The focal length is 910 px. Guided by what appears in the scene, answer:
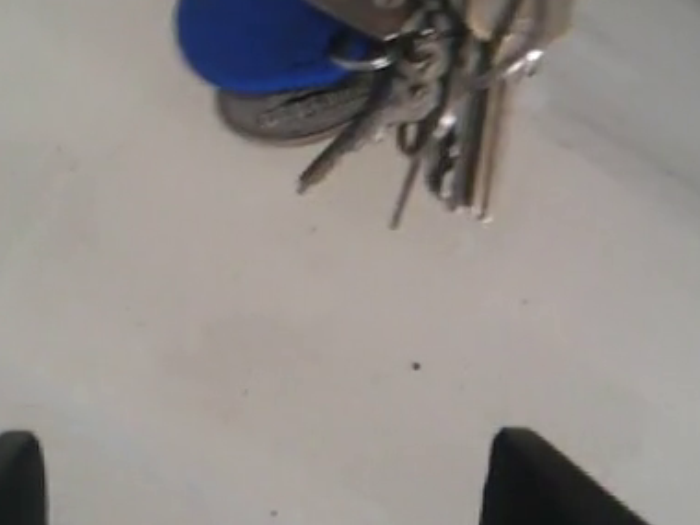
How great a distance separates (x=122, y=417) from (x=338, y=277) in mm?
76

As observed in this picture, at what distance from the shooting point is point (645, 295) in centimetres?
26.0

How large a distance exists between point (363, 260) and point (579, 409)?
0.238ft

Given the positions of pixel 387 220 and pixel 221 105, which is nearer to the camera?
pixel 221 105

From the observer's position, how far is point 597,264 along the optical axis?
0.261m

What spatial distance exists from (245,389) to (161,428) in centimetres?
2.8

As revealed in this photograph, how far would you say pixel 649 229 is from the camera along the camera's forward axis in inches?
10.24

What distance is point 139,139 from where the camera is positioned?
266mm

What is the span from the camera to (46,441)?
0.871ft

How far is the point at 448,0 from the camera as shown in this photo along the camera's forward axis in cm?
16.4

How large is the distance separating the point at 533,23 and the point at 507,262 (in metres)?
0.103

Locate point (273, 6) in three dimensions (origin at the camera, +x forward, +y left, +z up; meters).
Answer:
(0.172, 0.015, 0.049)

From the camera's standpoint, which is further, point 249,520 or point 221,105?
point 249,520

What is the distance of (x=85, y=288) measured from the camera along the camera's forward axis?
10.44 inches

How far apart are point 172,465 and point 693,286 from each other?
0.155 metres

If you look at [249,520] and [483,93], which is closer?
[483,93]

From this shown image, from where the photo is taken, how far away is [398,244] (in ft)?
0.863

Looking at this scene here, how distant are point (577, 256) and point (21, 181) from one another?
0.537 ft

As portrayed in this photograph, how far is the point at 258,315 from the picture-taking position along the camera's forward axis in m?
0.264

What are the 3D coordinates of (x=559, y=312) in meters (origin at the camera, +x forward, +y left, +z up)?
(0.261, -0.058, -0.014)

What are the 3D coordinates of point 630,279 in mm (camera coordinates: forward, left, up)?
(260, -77, -5)
